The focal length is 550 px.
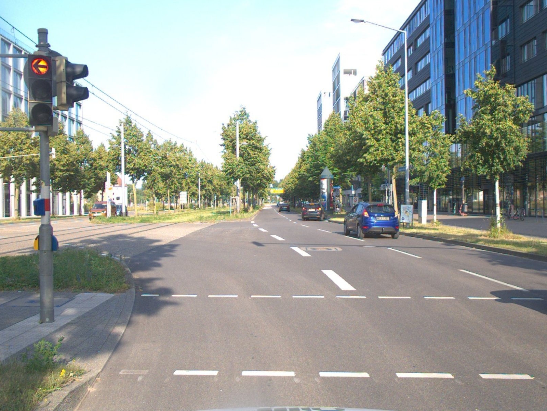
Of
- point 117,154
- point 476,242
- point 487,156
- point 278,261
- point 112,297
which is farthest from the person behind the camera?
point 117,154

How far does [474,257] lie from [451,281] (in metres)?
4.89

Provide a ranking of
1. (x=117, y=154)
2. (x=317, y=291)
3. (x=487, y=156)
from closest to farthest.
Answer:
(x=317, y=291)
(x=487, y=156)
(x=117, y=154)

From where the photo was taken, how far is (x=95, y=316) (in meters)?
7.18

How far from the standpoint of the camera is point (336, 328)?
6676 mm

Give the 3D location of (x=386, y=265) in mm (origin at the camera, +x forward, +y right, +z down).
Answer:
(13151, 2692, 1365)

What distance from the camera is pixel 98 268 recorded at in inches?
402

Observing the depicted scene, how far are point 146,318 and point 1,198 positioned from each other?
259 feet

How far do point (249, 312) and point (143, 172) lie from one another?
5443 centimetres

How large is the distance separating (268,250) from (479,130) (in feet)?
32.7

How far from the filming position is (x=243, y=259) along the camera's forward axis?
46.9 feet

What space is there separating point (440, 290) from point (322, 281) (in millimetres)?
2266

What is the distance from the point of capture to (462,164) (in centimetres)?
2155

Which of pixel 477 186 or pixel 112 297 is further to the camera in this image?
pixel 477 186

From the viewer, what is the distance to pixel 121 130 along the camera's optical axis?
53476mm

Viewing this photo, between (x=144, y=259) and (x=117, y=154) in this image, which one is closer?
(x=144, y=259)

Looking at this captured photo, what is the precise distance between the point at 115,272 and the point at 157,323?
3.60m

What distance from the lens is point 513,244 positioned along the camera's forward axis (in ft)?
56.2

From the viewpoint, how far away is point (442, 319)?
7186mm

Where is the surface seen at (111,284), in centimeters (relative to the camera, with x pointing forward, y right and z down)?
(936, -275, 128)

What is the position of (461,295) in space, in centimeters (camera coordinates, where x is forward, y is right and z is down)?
(900, 305, 140)

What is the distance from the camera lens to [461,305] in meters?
8.26

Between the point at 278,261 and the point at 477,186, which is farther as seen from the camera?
the point at 477,186
